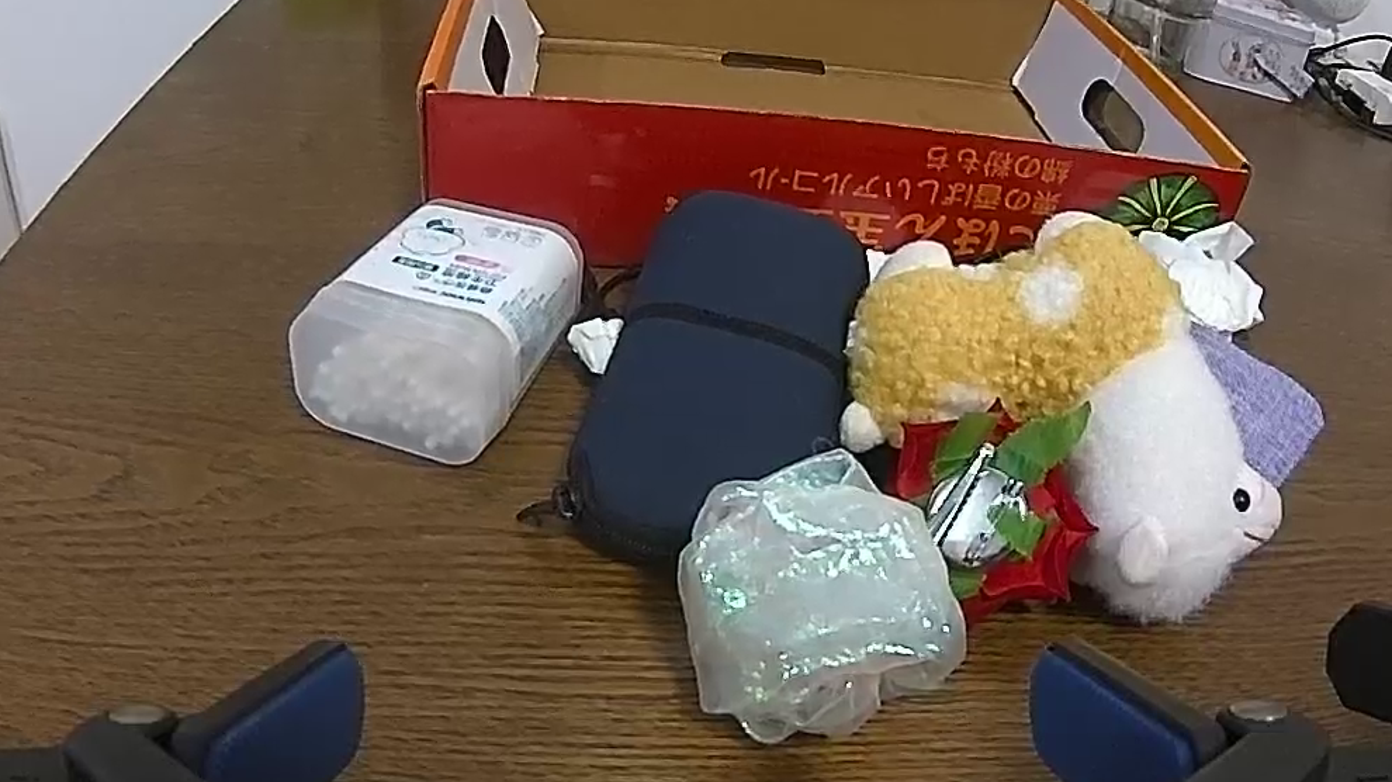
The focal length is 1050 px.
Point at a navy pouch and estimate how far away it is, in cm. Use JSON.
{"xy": [709, 380], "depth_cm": 29.6}
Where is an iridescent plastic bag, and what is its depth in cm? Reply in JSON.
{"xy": [814, 605], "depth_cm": 22.2}
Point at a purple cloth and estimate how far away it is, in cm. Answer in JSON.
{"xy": [1264, 401], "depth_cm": 32.6}
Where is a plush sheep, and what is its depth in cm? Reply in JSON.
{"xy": [1117, 422], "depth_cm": 27.2}
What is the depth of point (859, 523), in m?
0.231
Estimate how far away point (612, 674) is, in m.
0.258
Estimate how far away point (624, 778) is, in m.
0.235
